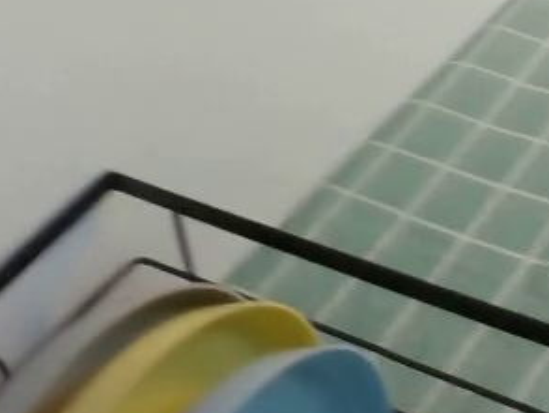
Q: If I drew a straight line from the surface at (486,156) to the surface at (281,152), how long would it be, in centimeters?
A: 15.3 centimeters
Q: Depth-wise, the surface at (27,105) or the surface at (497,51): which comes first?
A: the surface at (27,105)
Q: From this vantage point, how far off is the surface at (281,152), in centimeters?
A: 65.6 centimeters
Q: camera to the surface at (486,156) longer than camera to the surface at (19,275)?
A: yes
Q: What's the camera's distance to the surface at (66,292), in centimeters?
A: 55.0 centimeters
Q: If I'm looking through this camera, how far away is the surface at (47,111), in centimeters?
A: 49.9 centimeters
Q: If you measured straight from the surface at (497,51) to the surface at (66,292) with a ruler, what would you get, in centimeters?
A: 41.0 centimeters
